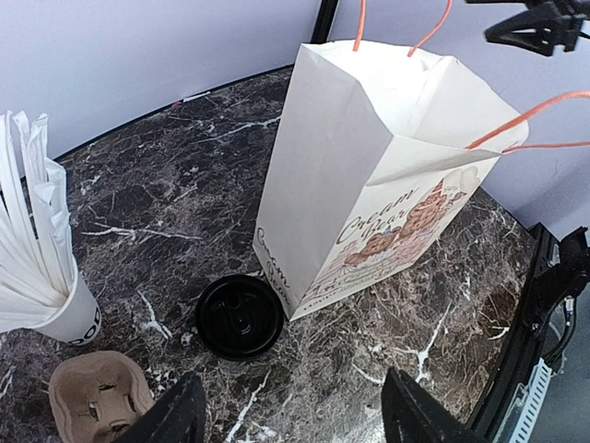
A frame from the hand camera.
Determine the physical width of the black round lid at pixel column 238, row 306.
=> 8.8 cm.
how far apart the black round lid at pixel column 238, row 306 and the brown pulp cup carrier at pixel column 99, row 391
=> 18.4 cm.
